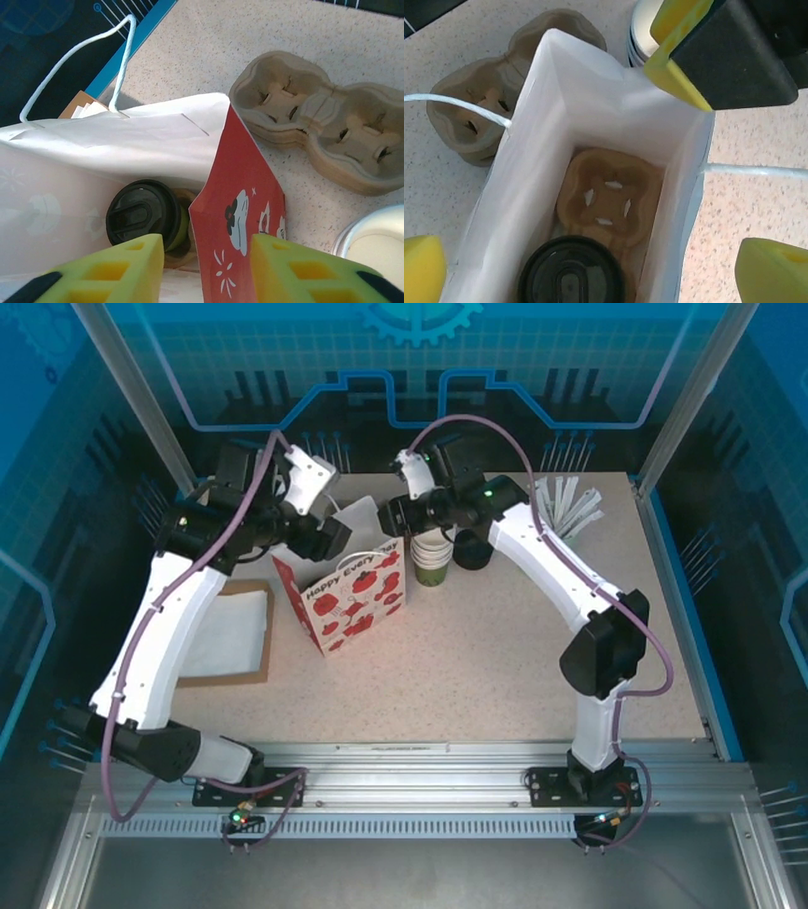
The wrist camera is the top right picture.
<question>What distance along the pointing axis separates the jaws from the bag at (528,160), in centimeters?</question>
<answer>about 15.4cm</answer>
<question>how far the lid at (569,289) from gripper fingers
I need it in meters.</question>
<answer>about 0.224m</answer>
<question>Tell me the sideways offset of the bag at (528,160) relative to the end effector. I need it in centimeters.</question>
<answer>4.4cm left</answer>
